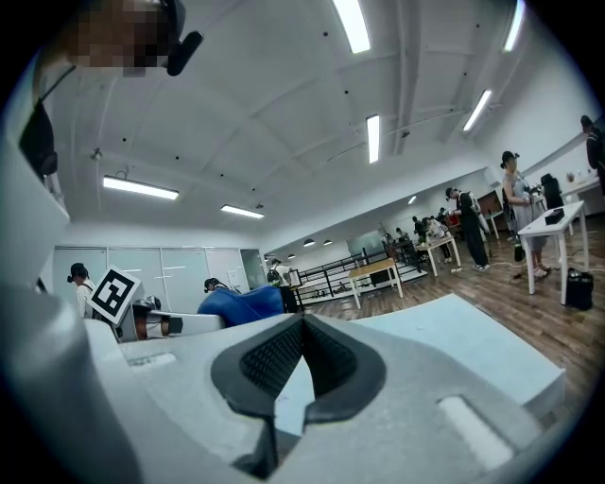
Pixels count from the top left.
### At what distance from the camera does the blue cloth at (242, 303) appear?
0.198 m

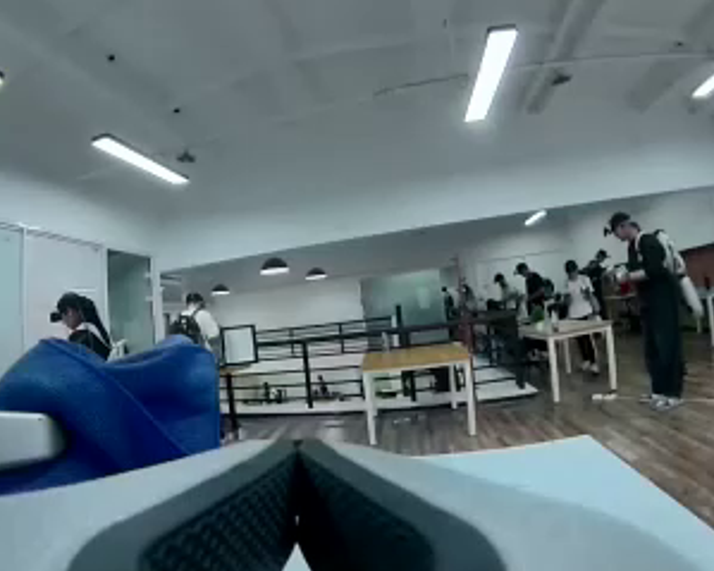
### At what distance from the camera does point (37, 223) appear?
2.690 m

